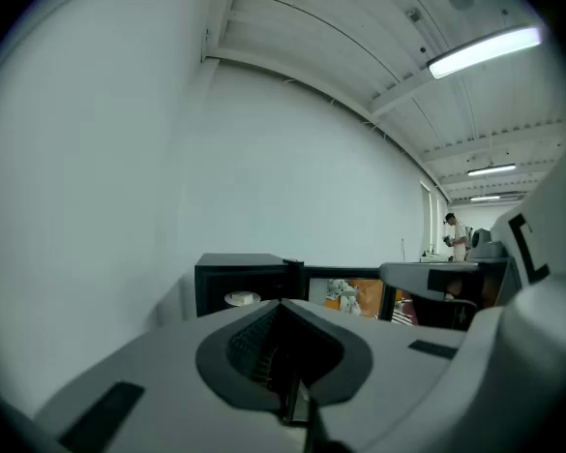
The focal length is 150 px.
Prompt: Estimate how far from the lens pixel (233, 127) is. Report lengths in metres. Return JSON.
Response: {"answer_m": 0.90}

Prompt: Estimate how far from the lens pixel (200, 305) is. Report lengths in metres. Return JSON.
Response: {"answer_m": 0.39}

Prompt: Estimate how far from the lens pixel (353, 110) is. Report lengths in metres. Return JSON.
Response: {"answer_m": 1.42}

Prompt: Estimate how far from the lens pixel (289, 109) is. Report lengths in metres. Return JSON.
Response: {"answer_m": 1.08}

